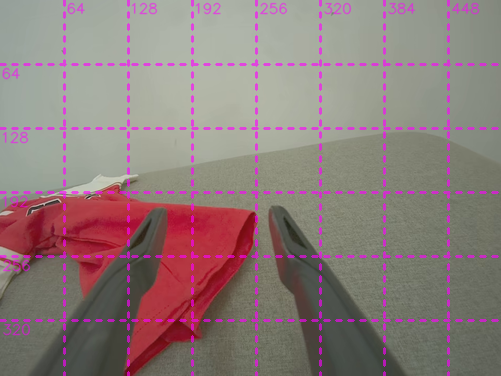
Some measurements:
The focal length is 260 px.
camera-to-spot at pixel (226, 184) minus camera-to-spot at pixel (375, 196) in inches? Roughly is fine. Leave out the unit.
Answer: 3
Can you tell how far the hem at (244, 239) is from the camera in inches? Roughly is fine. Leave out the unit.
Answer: 8
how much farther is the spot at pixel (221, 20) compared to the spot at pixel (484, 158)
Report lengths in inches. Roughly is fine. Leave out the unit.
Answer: 6
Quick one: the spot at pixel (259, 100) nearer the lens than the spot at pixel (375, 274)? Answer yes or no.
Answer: no
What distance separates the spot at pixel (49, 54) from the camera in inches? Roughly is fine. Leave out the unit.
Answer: 21
